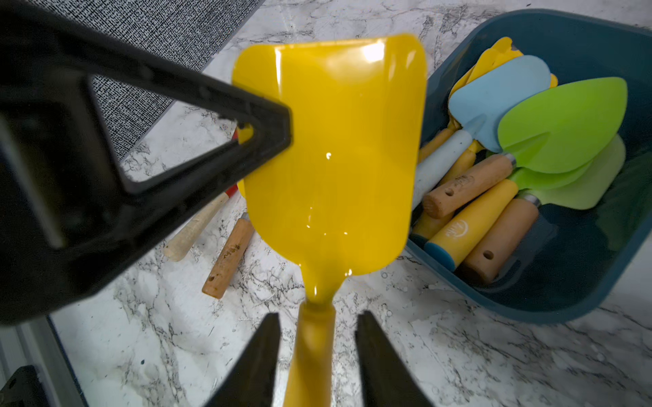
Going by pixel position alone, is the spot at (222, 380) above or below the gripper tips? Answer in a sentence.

The spot at (222, 380) appears below the gripper tips in the picture.

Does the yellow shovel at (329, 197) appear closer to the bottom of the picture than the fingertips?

No.

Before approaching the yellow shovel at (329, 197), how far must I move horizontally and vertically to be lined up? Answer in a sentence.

The end effector points straight at the yellow shovel at (329, 197) after shifting 0.2 in to the right and 1.9 in up.

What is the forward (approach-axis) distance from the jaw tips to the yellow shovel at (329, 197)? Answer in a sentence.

Along the gripper's pointing direction, the yellow shovel at (329, 197) lies ahead of the fingertips by 0.7 in.

